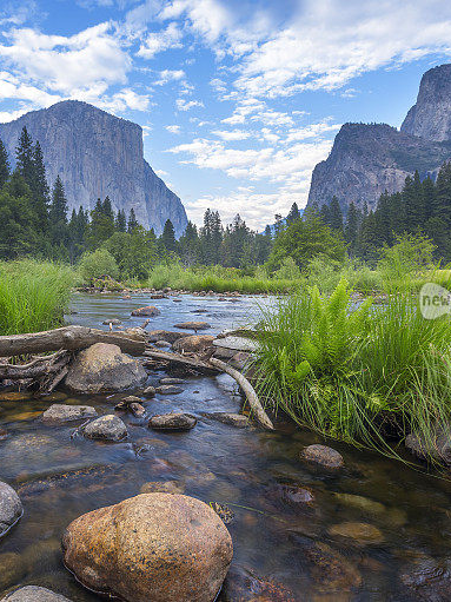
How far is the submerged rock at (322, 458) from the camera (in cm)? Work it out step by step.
Edge pixels: (302, 448), (344, 464)
Real span ≈ 38.0 cm
Apparent span = √((344 - 302)² + (464 - 448)²) = 45 px
Focal length ≈ 370 px
Depth = focal length × real span / apparent span = 370 × 38.0 / 45 = 312.4 cm
